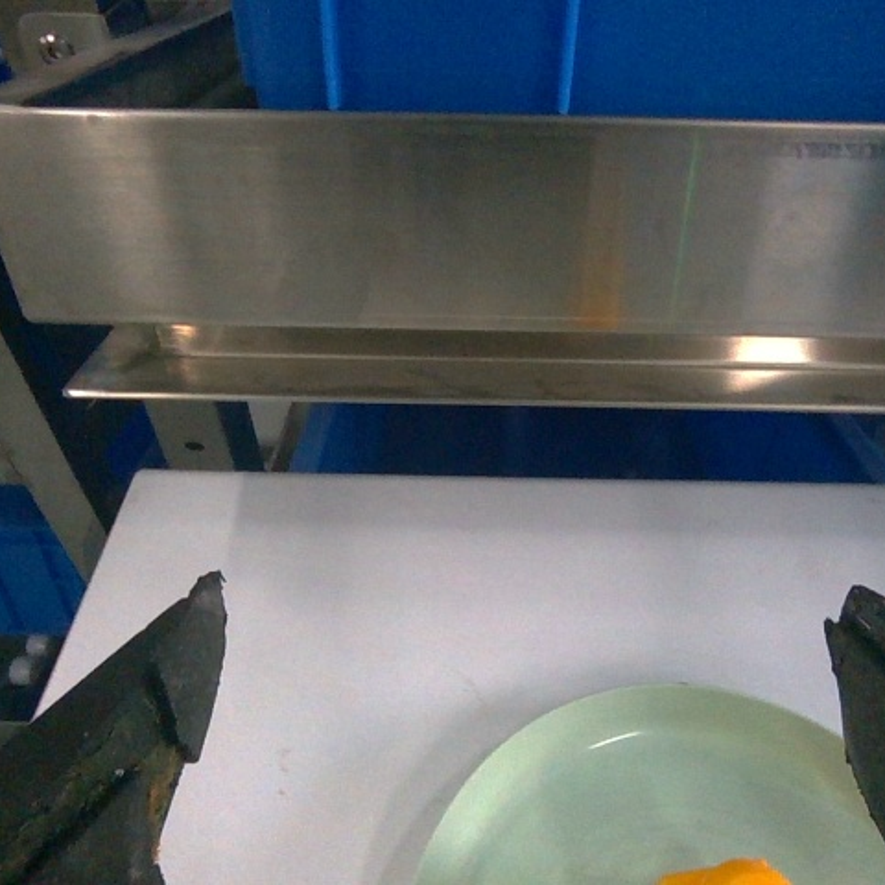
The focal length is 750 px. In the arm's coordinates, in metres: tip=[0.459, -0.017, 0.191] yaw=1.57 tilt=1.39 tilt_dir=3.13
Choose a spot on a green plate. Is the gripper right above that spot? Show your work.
Green plate: pixel (635, 784)
Where the gripper would land: below the image
Gap right in the image ≈ 0.054 m
Gap up in the image ≈ 0.057 m
Image right, in the arm's axes = (cos(yaw), sin(yaw)) = (cos(1.57), sin(1.57)) = (0.001, 1.000)
Image up, in the arm's axes = (-sin(yaw), cos(yaw)) = (-1.000, 0.001)
Move = gap right × image right + gap up × image up = 0.054 × (0.001, 1.000) + 0.057 × (-1.000, 0.001) = (-0.057, 0.054) m
New position = tip + move = (0.459, -0.017) + (-0.057, 0.054) = (0.402, 0.037) m
Distance to move = √((-0.057)² + 0.054²) = 0.079 m
Lined up (within 0.02 m)? 0.079 ≥ 0.02, so no
